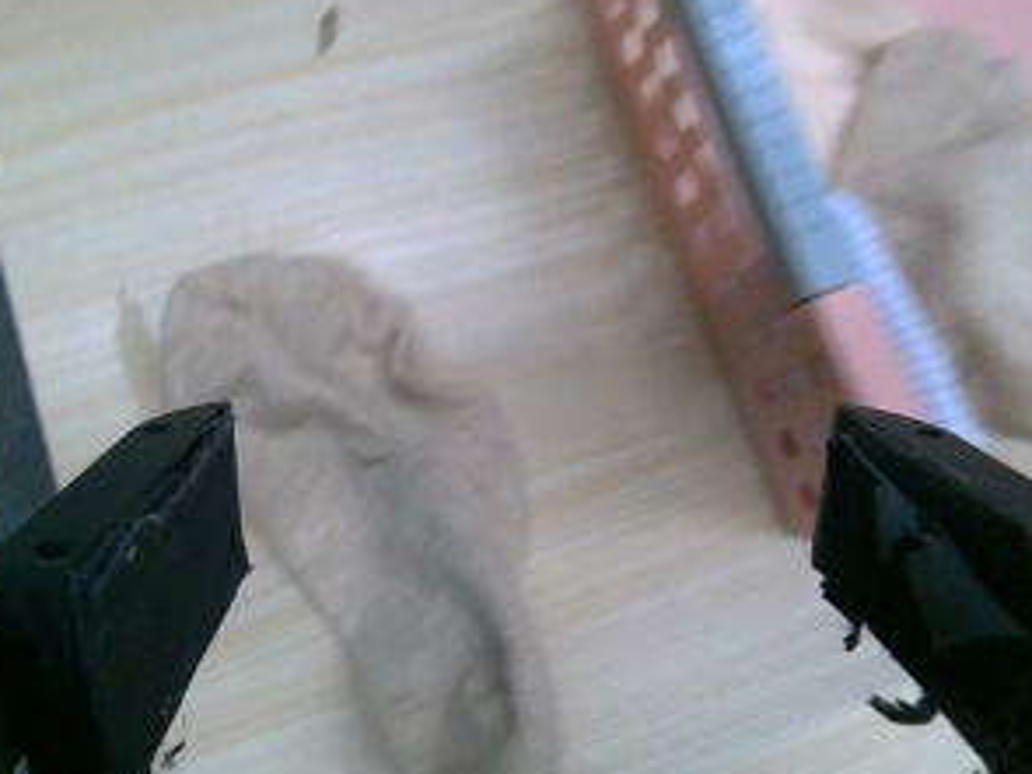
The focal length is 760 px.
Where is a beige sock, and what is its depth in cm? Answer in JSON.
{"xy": [379, 478], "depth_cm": 21.7}
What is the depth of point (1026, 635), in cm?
6.5
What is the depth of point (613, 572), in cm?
21.7
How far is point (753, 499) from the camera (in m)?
0.22
